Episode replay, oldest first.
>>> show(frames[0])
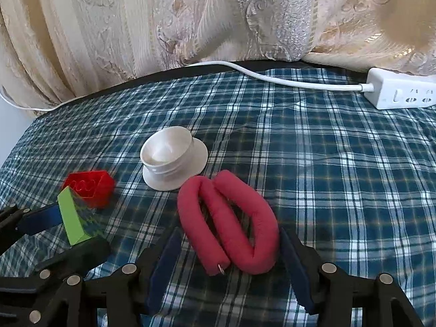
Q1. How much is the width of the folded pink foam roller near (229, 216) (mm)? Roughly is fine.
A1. 55

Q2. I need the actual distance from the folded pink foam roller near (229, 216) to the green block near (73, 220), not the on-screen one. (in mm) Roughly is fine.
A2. 106

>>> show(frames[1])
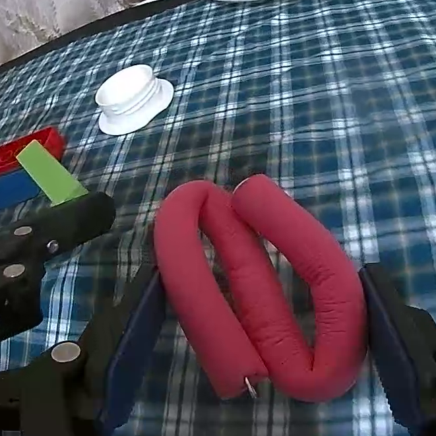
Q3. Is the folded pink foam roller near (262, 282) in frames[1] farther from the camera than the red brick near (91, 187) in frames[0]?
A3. no

